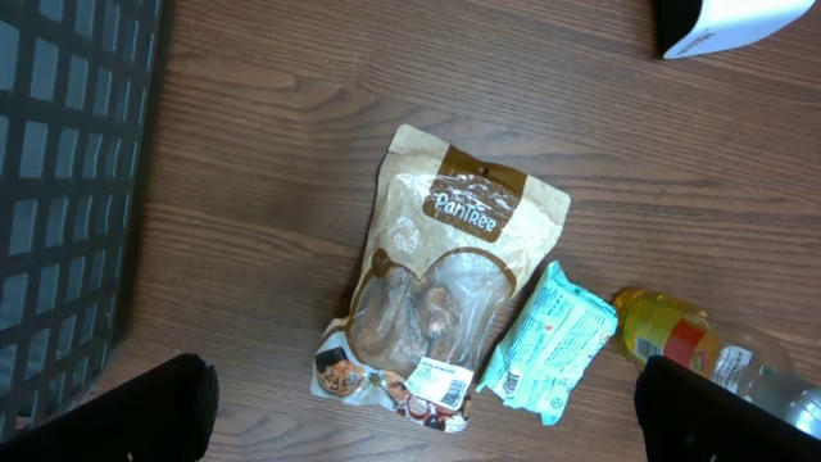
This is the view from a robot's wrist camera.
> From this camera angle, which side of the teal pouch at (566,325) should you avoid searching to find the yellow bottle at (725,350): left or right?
left
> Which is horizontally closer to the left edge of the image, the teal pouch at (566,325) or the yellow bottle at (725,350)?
the teal pouch
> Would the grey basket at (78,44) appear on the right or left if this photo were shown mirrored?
right
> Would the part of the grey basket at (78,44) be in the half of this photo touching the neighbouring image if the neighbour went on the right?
no
